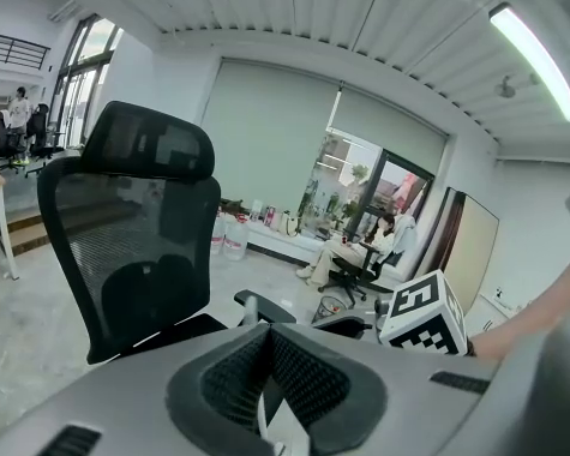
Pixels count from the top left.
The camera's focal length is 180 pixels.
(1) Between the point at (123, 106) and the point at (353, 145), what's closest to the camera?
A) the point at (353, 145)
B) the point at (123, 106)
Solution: B
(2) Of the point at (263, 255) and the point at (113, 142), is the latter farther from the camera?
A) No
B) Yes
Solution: A
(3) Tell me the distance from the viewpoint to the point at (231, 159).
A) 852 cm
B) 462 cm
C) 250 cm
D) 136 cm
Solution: C
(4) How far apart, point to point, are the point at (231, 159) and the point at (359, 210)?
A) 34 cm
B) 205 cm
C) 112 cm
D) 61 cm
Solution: B
